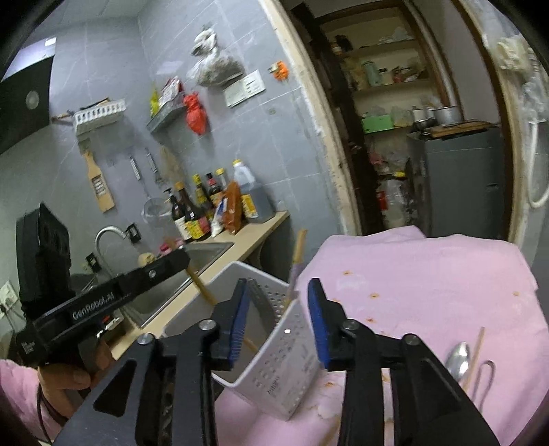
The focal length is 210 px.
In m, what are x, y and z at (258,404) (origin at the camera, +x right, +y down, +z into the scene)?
(-0.016, 0.160, 0.146)

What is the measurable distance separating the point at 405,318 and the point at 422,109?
1792 mm

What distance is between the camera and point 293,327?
18.7 cm

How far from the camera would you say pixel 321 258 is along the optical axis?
1.421 feet

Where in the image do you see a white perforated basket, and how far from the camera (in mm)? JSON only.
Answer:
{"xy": [292, 347], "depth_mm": 184}

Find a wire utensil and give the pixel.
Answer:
(484, 377)

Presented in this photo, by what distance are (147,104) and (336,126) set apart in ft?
3.136

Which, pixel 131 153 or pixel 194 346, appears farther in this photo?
pixel 131 153

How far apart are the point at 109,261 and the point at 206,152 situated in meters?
0.655

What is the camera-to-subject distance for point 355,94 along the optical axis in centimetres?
150.4

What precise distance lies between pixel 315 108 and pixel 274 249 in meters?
0.629

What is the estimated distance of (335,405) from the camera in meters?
0.179

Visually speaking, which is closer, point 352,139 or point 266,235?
point 266,235

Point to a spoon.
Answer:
[458,355]

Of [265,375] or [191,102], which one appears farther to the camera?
[191,102]

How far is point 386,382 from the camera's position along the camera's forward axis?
0.576 ft

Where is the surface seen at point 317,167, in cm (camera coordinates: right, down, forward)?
(14.2, -21.9, 68.8)

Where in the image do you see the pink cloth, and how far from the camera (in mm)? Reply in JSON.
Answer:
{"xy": [429, 274], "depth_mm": 283}

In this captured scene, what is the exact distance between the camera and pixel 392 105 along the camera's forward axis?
1.401m

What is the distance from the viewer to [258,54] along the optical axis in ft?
1.772

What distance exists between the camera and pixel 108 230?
0.554 meters
